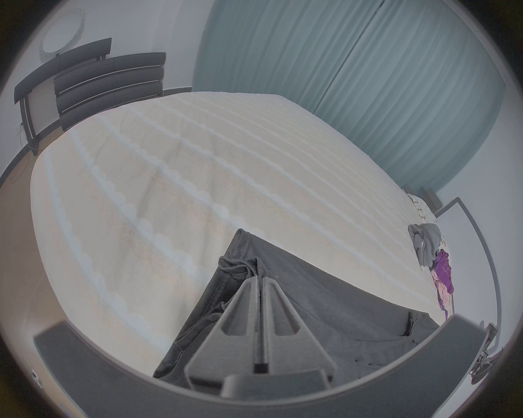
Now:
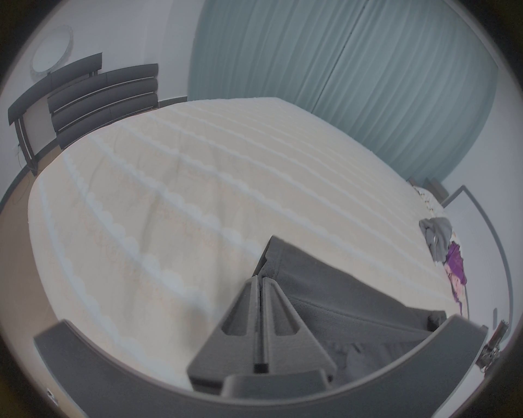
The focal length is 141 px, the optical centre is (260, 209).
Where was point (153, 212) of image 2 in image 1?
[152, 185]
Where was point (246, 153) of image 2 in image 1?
[242, 143]
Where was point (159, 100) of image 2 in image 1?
[164, 88]
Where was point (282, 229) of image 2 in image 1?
[268, 210]
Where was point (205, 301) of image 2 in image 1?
[189, 264]
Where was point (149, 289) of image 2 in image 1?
[141, 249]
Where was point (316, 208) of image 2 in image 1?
[303, 197]
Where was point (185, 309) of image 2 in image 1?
[170, 269]
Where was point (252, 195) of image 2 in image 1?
[243, 179]
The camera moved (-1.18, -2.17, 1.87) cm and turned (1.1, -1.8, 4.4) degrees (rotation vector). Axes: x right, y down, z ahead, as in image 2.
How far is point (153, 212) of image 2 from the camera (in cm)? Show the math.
Same point in image 1: (152, 185)
Lens distortion: too large to triangulate
Depth by eye: about 14.3 cm
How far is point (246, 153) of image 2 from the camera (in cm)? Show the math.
Same point in image 1: (242, 143)
Lens distortion: small
Corrected for the turn = (242, 143) rotated by (-1.1, 1.8, -4.4) degrees = (242, 148)
Disparity in y = 148 - 153 = -5 px, too small to triangulate
Depth by eye: about 27.2 cm
